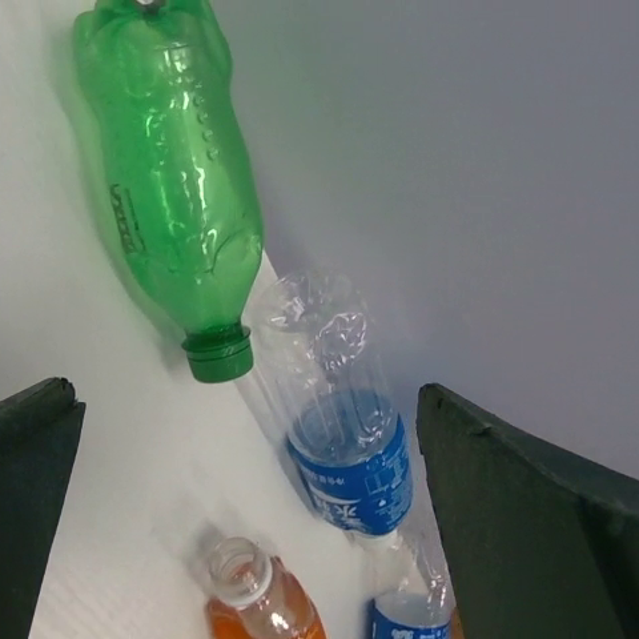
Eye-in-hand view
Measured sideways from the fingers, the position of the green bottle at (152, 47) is 3.7 cm to the left.
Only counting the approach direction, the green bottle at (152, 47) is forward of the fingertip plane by 12.6 cm.
